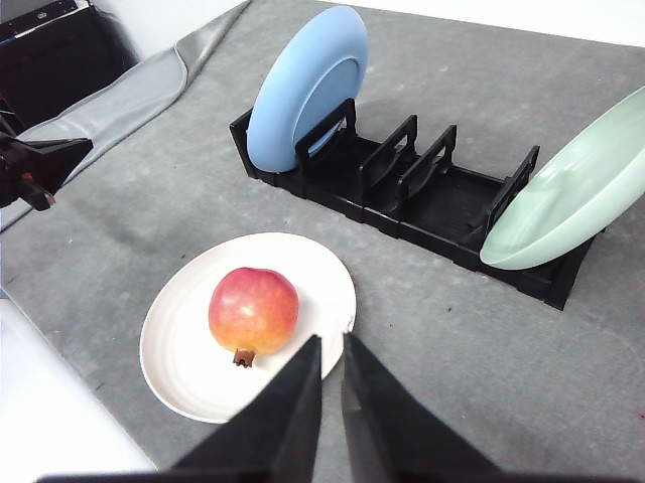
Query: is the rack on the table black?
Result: Yes, the rack is black.
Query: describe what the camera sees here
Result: A red and yellow fruit sits on a white plate on a grey surface, next to a black rack holding a blue dish and a pale green dish, with dark gripper fingers at the bottom edge.
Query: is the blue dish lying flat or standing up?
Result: standing up, tilted
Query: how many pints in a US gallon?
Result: 8 pints
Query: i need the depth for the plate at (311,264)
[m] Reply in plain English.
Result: The camera is separated from the plate at (311,264) by 0.465 m.
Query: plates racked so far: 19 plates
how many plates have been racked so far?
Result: 19 plates have been racked so far.
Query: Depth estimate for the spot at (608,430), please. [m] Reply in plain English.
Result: The scene depth at the spot at (608,430) is 0.327 m.
